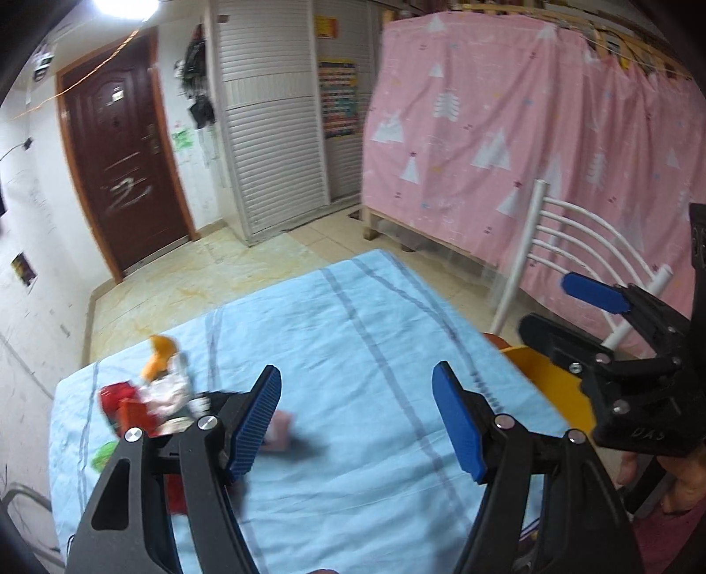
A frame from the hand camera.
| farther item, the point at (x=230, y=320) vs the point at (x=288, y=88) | The point at (x=288, y=88) |
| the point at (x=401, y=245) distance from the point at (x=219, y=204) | 5 ft |
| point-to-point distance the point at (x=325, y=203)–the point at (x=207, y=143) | 4 ft |
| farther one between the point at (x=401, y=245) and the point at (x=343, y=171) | The point at (x=343, y=171) |
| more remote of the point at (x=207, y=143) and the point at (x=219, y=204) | The point at (x=219, y=204) |
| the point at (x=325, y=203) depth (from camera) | 7 ft |
